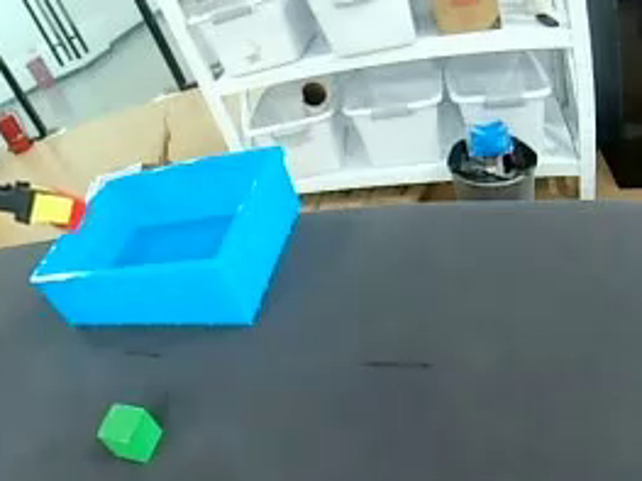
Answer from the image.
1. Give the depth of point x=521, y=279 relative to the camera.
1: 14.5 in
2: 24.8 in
1
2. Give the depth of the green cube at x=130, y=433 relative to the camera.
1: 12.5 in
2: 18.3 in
1
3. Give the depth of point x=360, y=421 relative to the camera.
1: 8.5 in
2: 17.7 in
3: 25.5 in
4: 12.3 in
4
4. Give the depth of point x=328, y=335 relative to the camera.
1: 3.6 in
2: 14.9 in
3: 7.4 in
2
